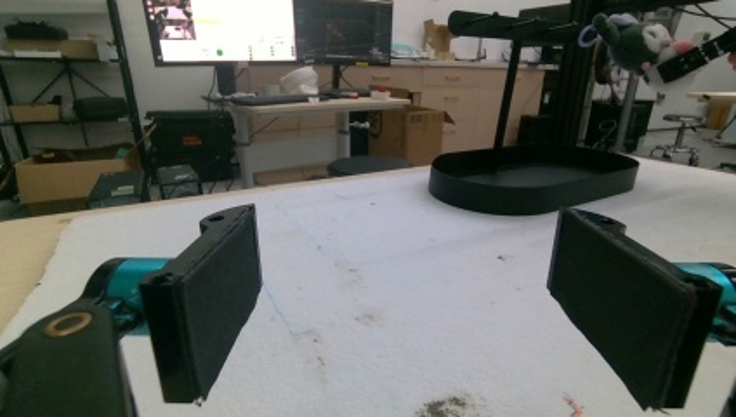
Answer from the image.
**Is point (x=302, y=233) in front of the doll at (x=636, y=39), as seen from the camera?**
yes

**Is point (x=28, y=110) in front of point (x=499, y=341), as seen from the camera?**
no

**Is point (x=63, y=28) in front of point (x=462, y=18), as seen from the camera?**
no

